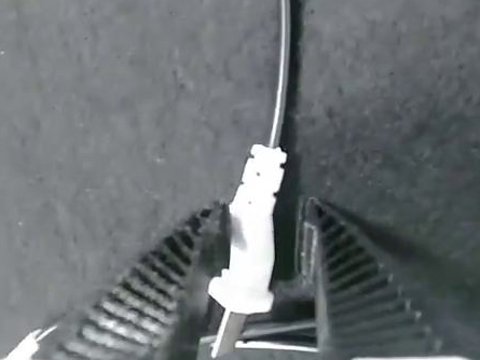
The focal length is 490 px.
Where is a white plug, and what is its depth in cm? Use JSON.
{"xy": [249, 248], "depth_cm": 12.2}
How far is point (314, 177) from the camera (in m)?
0.12
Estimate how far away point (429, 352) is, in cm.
8.3
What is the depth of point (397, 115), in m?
0.11
